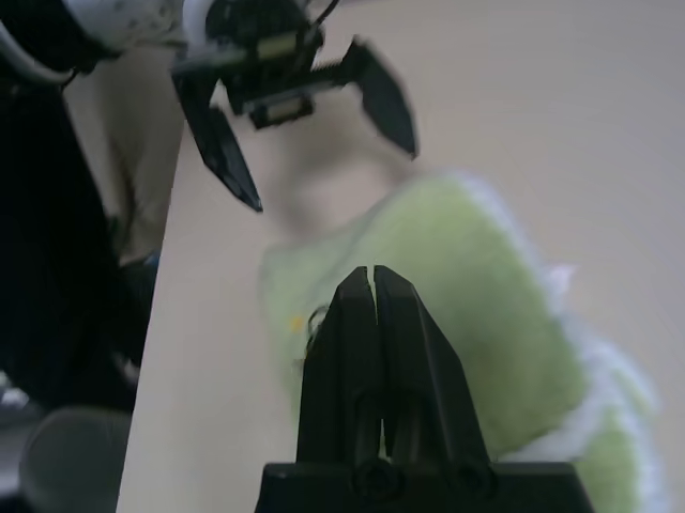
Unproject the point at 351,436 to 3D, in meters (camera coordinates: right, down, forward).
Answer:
(0.003, 0.031, 0.073)

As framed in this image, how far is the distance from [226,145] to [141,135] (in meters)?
1.247

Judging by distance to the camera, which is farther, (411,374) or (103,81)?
(103,81)

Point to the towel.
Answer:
[492,321]

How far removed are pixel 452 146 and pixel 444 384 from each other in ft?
0.820

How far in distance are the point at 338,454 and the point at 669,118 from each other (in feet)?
1.085

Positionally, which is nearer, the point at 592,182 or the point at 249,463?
the point at 249,463

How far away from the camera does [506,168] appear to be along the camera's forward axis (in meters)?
0.275

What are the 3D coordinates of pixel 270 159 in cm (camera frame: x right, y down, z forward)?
(-5.2, -7.6, 33.4)

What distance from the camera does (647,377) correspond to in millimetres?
174

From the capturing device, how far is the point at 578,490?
0.197 ft

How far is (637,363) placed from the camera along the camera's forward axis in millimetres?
179

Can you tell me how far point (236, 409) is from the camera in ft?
0.644

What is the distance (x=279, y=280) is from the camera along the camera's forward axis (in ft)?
0.778

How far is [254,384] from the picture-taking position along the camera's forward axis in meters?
0.204

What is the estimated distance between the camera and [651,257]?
0.212 m

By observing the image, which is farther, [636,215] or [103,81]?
[103,81]

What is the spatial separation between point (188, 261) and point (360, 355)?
0.207 meters
